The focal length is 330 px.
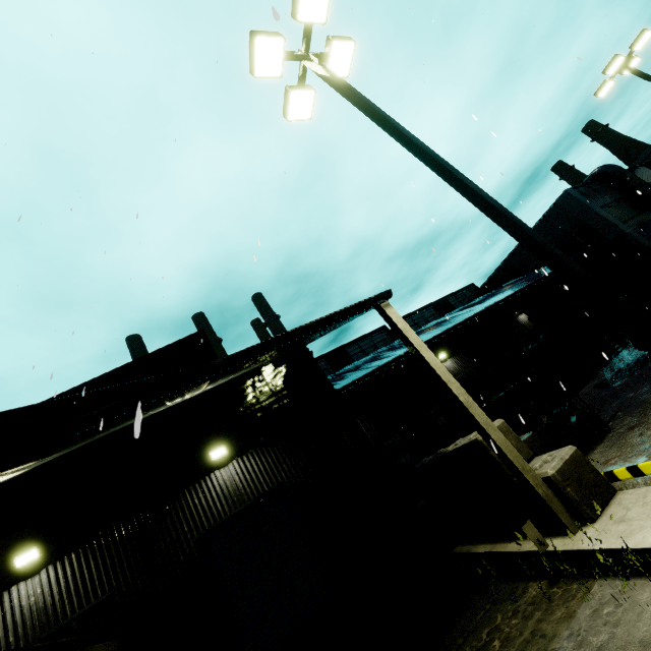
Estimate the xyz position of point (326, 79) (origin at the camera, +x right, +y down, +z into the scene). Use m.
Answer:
(0.01, -4.91, 6.51)

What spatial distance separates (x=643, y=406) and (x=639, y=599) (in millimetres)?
6189

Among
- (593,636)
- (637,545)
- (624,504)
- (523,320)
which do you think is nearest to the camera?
(593,636)

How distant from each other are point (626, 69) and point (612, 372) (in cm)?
1341

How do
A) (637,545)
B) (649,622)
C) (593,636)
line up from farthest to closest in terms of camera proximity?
(637,545)
(593,636)
(649,622)

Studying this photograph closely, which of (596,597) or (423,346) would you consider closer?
(596,597)

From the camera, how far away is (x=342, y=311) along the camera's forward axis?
714cm

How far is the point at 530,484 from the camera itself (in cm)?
595

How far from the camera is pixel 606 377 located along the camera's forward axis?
1405 centimetres

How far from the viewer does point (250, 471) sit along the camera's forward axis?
10562 millimetres

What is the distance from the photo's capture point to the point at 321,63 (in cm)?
662

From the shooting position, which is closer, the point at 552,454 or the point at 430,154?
the point at 430,154

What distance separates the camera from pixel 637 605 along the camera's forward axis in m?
4.11

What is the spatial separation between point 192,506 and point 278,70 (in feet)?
37.6

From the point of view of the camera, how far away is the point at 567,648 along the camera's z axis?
4.28 metres

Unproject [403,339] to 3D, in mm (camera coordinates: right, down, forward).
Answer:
(1784, 315, 7461)

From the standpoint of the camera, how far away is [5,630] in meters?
7.61

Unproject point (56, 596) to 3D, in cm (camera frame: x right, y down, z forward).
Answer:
(-668, 673, 808)

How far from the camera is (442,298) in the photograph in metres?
30.4

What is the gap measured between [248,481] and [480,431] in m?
7.35

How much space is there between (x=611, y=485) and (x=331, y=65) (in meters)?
10.2

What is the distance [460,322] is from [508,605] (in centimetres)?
1184

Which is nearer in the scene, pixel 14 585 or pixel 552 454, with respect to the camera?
pixel 552 454
